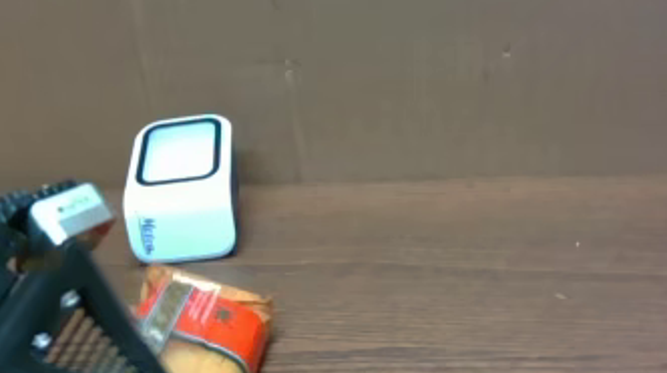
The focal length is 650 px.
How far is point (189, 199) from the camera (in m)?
0.53
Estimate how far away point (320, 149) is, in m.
0.65
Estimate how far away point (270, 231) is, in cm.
57.3
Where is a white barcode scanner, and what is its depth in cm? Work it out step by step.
Location: (183, 191)
Edges: (124, 193), (235, 185)
Apparent span = √((235 - 124)² + (193 - 185)²) = 111 px
True span ≈ 9.2 cm
Depth = focal length · true span / apparent span = 650 · 9.2 / 111 = 53.9 cm
